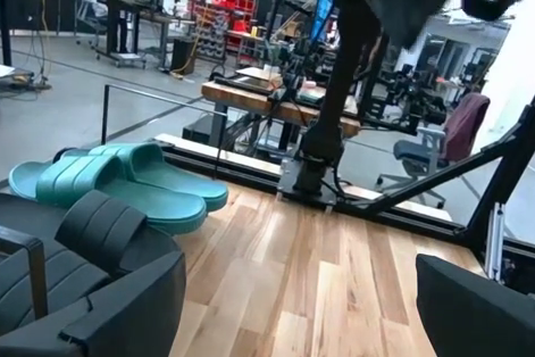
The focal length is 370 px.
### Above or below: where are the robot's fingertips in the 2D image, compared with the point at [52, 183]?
below

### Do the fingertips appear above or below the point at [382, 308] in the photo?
above

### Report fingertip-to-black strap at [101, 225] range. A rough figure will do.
about 328 mm

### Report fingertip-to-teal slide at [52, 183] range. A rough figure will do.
about 442 mm

